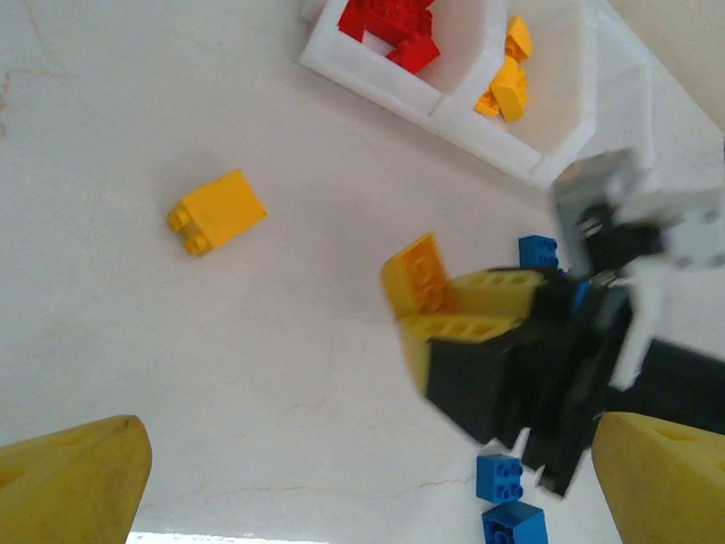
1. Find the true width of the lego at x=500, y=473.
3.5 cm or so.
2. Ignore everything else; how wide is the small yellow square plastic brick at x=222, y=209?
The small yellow square plastic brick at x=222, y=209: about 3.1 cm.
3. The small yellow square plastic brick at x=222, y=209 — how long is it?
I'd guess 4.7 cm.
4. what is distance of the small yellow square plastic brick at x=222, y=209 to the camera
I'd say 24.1 cm.
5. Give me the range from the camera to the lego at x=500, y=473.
Approximately 34.6 cm.
